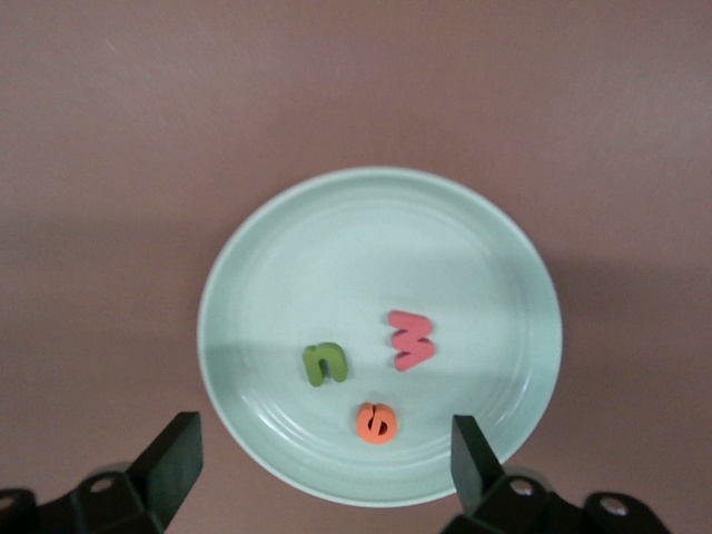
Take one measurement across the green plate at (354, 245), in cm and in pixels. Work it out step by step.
Real span ~ 19.7 cm
Edge pixels: (228, 429), (528, 241)
Apparent span = sqrt((528 - 228)**2 + (429 - 241)**2) = 354 px
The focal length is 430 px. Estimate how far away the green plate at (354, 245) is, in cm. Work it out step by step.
Depth = focal length * real span / apparent span = 430 * 19.7 / 354 = 23.9 cm
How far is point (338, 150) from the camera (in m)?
0.236
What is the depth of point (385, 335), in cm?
25.3
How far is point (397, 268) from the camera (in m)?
0.243
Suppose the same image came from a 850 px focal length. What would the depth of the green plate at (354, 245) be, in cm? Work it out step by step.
Depth = focal length * real span / apparent span = 850 * 19.7 / 354 = 47.3 cm
